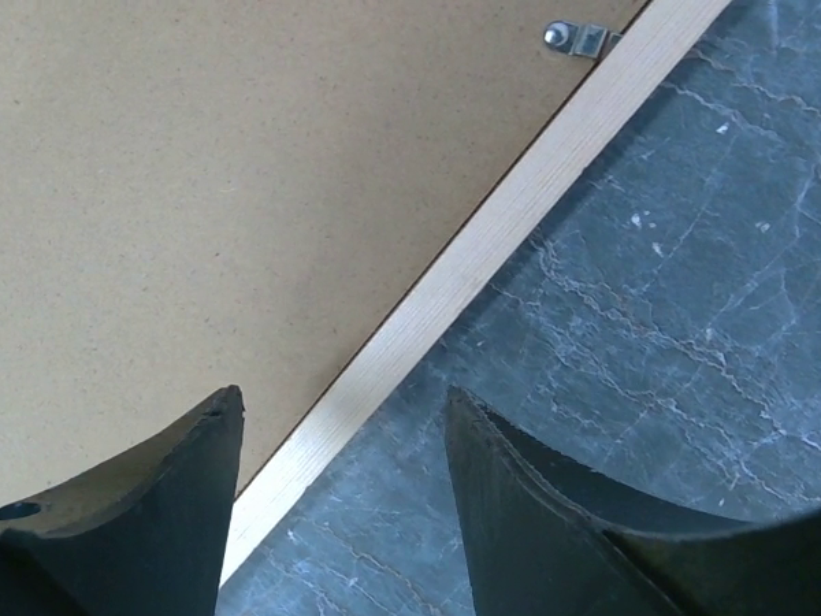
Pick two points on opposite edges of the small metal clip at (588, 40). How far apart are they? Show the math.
Physical size ≈ 2.0 cm
Edges: (543, 33), (615, 45)
Size in pixels = √((615 − 543)² + (45 − 33)²) = 73 px
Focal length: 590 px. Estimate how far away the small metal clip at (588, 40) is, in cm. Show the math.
Distance from the camera = focal length × physical size / size in pixels = 590 × 2.0 / 73 = 16.2 cm
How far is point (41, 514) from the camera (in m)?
0.07
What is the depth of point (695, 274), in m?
0.17
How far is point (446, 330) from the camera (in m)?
0.19
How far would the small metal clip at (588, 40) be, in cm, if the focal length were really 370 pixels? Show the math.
Distance from the camera = focal length × physical size / size in pixels = 370 × 2.0 / 73 = 10.1 cm
